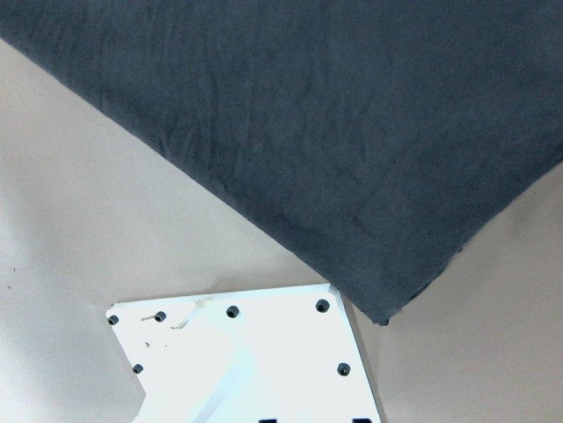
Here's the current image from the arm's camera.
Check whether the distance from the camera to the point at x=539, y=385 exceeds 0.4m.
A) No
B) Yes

A

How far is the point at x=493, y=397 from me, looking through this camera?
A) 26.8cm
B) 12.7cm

A

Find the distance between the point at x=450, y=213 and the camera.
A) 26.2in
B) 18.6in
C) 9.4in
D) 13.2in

C

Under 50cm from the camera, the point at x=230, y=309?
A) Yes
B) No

A

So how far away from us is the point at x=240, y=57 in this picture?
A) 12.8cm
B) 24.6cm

B

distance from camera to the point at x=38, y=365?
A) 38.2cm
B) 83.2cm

A

